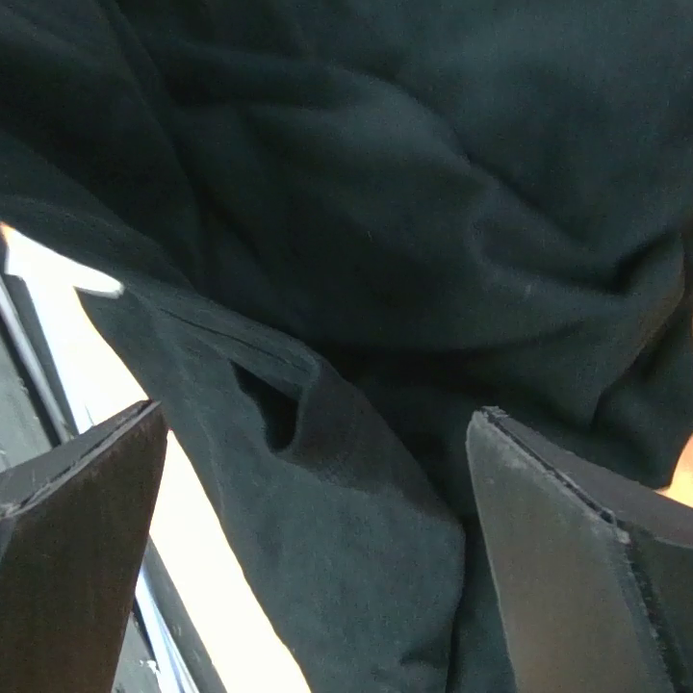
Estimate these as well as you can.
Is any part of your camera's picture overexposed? Yes, the bright strip along the lower left is washed out to white.
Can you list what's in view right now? I can see a dark, wrinkled piece of fabric, my two gripper fingers, a bright white strip, some grey and metallic-looking parts at the left, and small orange patches at the right edge.
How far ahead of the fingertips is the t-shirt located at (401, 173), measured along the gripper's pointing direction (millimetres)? 105 millimetres
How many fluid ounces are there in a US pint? There are 16 US fluid ounces in a US pint.
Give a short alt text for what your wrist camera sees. Dark, rumpled fabric between two gripper fingers
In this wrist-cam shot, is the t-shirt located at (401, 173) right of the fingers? Yes
